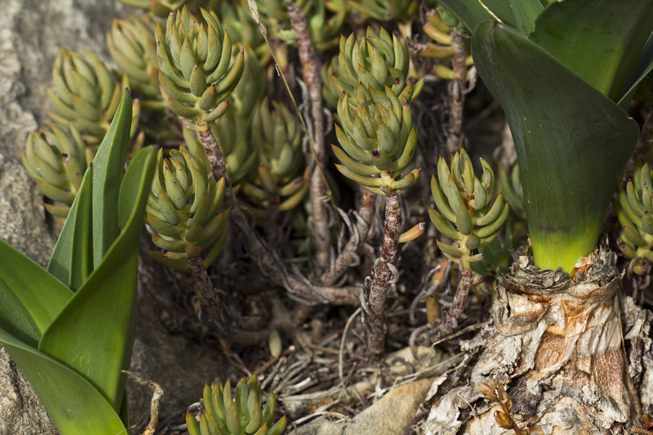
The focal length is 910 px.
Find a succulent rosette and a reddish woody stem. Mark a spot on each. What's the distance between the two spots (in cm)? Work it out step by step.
Succulent rosette: at (186, 210), depth ≈ 28.7 cm
Reddish woody stem: at (383, 277), depth ≈ 30.2 cm
Difference in the image plane ≈ 6.7 cm
Depth difference = 30.2 − 28.7 = 1.5 cm
Distance = √(difference in the image plane² + depth difference²) = √(6.7² + 1.5²) = 6.9 cm
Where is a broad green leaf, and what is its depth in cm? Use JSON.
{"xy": [107, 300], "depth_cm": 25.1}
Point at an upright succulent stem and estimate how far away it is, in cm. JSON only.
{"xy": [262, 248], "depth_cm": 33.4}
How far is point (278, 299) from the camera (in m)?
0.383
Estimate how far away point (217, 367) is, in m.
0.359
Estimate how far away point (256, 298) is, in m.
0.388
